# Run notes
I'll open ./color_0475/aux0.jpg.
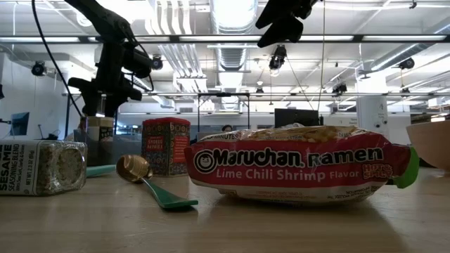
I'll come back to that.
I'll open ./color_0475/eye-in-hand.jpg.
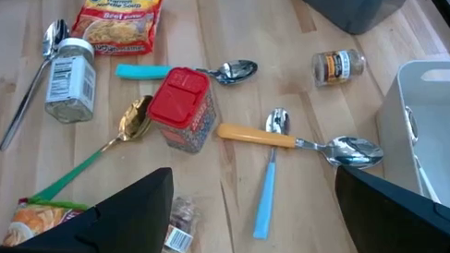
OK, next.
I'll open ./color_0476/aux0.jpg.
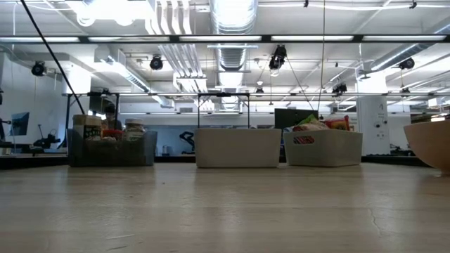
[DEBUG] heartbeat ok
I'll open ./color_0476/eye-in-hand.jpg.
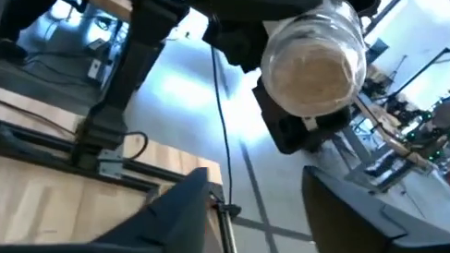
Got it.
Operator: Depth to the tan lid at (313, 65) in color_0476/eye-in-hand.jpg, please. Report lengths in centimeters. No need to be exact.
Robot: 11 cm
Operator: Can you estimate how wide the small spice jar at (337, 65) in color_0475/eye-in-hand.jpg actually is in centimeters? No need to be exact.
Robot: 4 cm
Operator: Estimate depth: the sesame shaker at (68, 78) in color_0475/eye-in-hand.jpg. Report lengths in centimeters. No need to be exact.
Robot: 37 cm
